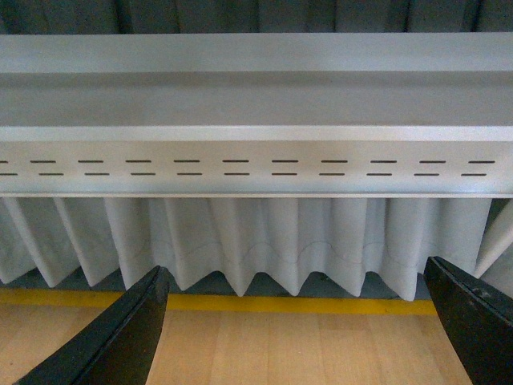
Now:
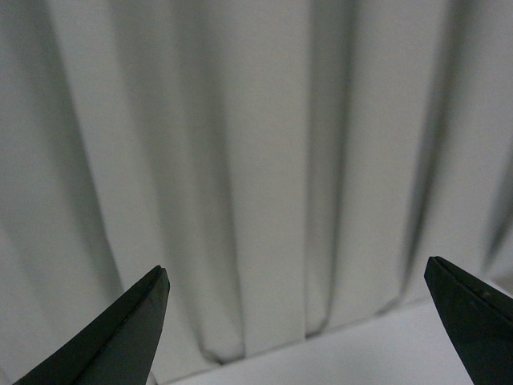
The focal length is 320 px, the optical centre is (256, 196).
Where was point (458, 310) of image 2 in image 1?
on the gripper
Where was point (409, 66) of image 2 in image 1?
out of view
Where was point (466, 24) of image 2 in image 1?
out of view
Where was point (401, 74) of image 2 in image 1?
out of view
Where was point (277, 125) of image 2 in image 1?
out of view
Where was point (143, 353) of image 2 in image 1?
on the gripper
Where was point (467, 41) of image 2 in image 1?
out of view
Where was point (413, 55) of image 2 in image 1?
out of view
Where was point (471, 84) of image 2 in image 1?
out of view
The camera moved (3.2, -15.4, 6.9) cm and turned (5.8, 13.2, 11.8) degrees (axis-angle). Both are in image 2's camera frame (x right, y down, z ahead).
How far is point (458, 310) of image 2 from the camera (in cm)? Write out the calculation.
Match in image 1: it moves with the camera, so can't triangulate
Depth by eye: about 8.5 cm
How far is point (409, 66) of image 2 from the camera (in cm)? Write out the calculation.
Match in image 1: out of view, so can't triangulate
Depth by eye: about 30.5 cm
